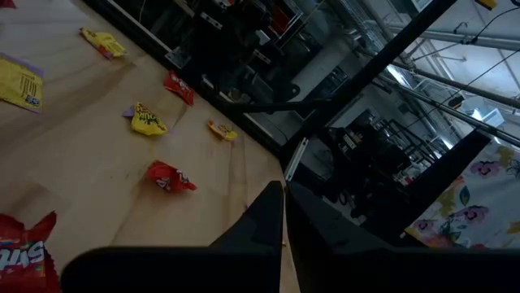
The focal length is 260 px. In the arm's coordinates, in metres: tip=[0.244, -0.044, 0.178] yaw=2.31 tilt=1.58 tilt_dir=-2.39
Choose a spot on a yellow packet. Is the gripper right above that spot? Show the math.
Yellow packet: pixel (20, 76)
Spot straight below the gripper: below the picture
Gap right in the picture ≈ -0.232 m
Gap up in the picture ≈ 0.212 m
Picture right, in the arm's axes = (cos(yaw), sin(yaw)) = (cos(2.31), sin(2.31)) = (-0.674, 0.739)
Picture up, in the arm's axes = (-sin(yaw), cos(yaw)) = (-0.739, -0.674)
Move = gap right * picture right + gap up * picture up = -0.232 * (-0.674, 0.739) + 0.212 * (-0.739, -0.674) = (0.000, -0.314) m
Target = tip + move = (0.244, -0.044) + (0.000, -0.314) = (0.244, -0.358) m
Distance to move = sqrt(0.000^2 + (-0.314)^2) = 0.314 m
Lined up (within 0.02 m)? 0.314 >= 0.02, so no
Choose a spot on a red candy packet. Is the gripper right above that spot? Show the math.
Red candy packet: pixel (168, 177)
Spot straight below the gripper: below the picture
Gap right in the picture ≈ -0.031 m
Gap up in the picture ≈ 0.216 m
Picture right, in the arm's axes = (cos(yaw), sin(yaw)) = (cos(2.31), sin(2.31)) = (-0.674, 0.739)
Picture up, in the arm's axes = (-sin(yaw), cos(yaw)) = (-0.739, -0.674)
Move = gap right * picture right + gap up * picture up = -0.031 * (-0.674, 0.739) + 0.216 * (-0.739, -0.674) = (-0.139, -0.168) m
Target = tip + move = (0.244, -0.044) + (-0.139, -0.168) = (0.105, -0.212) m
Distance to move = sqrt((-0.139)^2 + (-0.168)^2) = 0.218 m
Lined up (within 0.02 m)? 0.218 >= 0.02, so no
